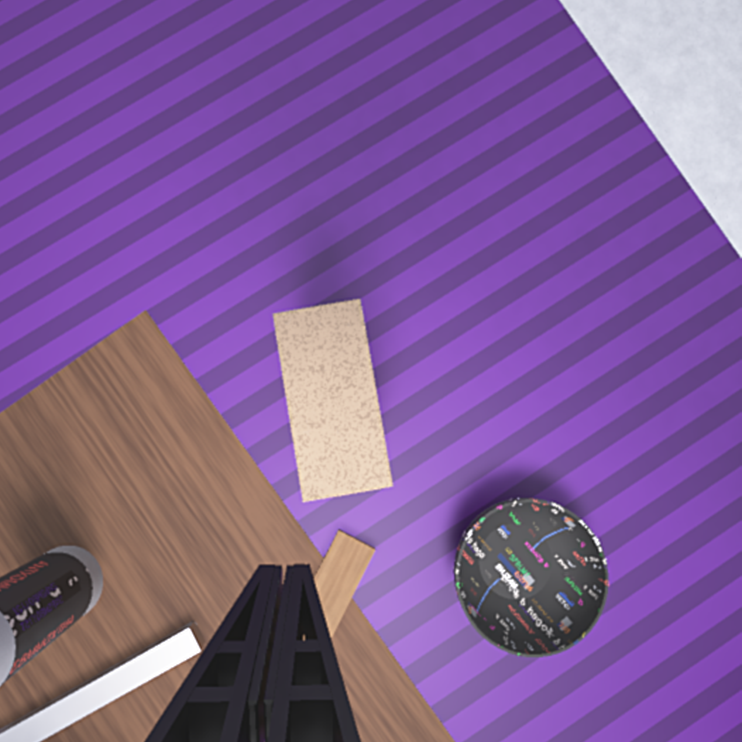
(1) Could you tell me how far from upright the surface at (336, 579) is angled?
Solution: approximately 90 deg
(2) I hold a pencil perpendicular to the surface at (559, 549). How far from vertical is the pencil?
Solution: approximately 28 deg
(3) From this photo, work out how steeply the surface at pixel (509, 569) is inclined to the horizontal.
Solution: approximately 0 deg
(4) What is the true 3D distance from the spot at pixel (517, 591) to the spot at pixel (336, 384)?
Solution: approximately 262 millimetres
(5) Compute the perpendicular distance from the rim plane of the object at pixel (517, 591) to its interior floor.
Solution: approximately 32 millimetres
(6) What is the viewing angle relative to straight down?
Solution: approximately 5 deg
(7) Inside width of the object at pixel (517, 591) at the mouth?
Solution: approximately 112 millimetres
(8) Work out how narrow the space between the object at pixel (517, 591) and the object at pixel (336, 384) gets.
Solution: approximately 89 millimetres
